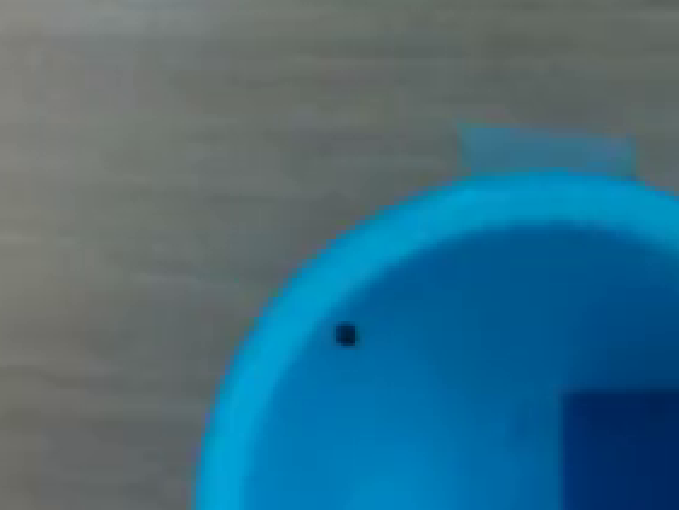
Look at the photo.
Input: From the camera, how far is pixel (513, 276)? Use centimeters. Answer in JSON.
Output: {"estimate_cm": 27.0}
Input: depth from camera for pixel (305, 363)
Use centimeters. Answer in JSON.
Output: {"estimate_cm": 25.6}
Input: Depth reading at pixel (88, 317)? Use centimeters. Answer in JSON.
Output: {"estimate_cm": 28.2}
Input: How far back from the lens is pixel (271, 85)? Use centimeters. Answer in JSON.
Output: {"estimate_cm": 27.5}
